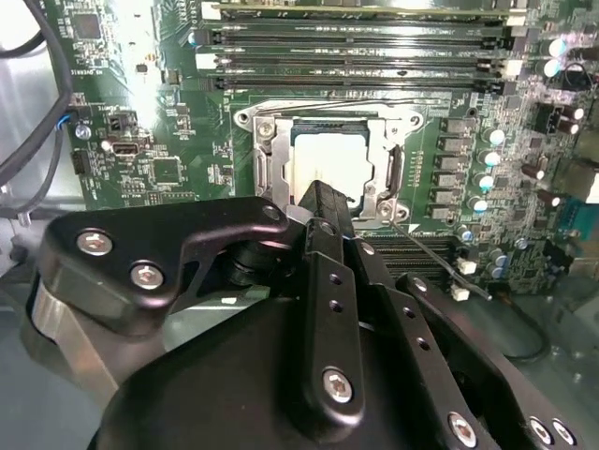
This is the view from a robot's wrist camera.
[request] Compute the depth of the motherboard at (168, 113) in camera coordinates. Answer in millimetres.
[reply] 203 millimetres.
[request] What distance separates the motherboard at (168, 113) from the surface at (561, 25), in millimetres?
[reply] 212 millimetres.
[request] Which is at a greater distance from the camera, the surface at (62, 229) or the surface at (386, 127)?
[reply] The surface at (386, 127).
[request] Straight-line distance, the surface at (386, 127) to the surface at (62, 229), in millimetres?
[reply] 172 millimetres.
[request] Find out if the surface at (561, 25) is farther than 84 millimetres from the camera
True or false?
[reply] True.
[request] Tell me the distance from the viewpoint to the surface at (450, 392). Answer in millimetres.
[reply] 73 millimetres.
